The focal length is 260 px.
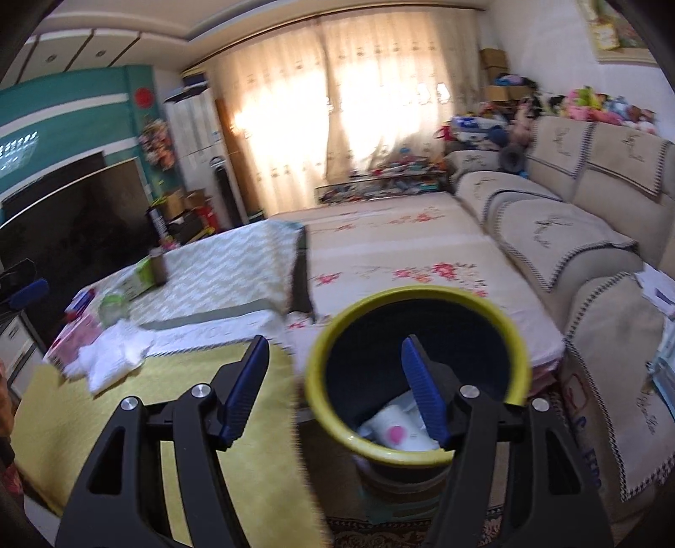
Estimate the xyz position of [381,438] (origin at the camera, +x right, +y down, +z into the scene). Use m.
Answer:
(0.061, 0.211, 0.287)

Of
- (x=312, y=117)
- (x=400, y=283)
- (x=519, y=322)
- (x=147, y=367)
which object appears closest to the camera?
(x=147, y=367)

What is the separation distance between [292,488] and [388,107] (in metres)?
2.890

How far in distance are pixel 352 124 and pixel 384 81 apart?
1.965 feet

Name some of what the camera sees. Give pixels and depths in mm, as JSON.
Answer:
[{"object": "bin", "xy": [418, 455], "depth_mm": 154}]

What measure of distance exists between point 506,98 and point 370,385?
248.7 centimetres

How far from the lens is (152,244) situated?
1.797 meters

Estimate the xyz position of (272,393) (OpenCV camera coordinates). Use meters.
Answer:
(-0.052, 0.098, 0.197)

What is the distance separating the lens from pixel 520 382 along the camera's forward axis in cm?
17.7

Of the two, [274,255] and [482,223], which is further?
[482,223]

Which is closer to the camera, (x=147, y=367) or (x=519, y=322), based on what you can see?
(x=147, y=367)

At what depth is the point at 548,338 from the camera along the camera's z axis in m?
0.662

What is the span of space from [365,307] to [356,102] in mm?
2669

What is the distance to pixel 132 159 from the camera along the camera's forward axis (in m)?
1.488

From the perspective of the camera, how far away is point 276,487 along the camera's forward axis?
12.4 centimetres

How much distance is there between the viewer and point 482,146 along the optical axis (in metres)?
1.694

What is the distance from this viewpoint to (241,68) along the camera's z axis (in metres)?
2.060

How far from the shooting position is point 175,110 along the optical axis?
1855 mm
